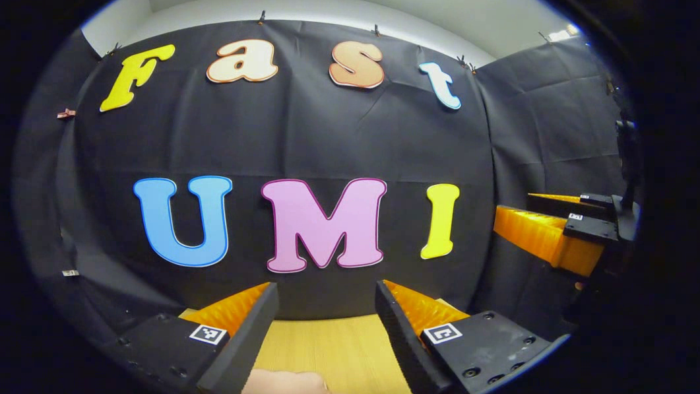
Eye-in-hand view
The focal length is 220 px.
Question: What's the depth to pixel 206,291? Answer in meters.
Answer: Looks like 0.523 meters.

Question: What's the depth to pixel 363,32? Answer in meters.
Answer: Looks like 0.645 meters.

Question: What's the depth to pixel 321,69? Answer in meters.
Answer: Looks like 0.582 meters.

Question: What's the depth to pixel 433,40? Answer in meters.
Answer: Looks like 0.870 meters.

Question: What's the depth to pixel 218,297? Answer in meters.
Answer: Looks like 0.533 meters.

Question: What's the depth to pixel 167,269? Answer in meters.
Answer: Looks like 0.469 meters.

